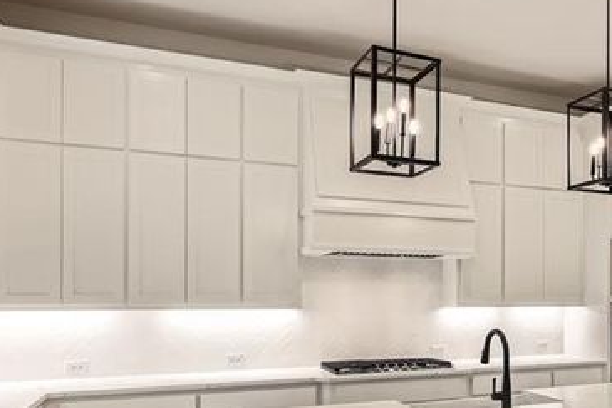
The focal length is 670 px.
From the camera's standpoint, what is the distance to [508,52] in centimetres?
493

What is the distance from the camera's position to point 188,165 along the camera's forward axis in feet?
15.4

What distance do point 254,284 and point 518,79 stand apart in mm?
2751

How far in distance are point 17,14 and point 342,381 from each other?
9.84 ft

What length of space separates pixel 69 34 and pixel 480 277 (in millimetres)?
3149

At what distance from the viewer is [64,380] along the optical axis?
4638 millimetres

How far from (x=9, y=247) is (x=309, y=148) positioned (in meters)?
1.82

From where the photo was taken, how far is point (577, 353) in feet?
17.6

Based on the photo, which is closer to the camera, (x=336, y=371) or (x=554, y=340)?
(x=336, y=371)

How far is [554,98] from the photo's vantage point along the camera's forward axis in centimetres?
583

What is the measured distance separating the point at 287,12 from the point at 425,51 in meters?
1.08

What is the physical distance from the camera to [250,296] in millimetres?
4668

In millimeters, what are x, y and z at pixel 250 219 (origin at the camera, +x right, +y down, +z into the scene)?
(-323, 120, 4730)

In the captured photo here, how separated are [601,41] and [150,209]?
3.21m

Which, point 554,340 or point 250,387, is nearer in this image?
point 250,387

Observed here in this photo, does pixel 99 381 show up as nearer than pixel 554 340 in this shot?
Yes

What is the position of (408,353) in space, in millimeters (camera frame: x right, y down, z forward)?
(793, 1164, 5135)

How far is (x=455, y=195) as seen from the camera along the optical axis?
486 cm

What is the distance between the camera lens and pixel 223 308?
471 centimetres

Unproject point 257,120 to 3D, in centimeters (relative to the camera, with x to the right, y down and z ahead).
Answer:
(-27, -53, 481)

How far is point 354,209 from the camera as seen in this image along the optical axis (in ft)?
15.3
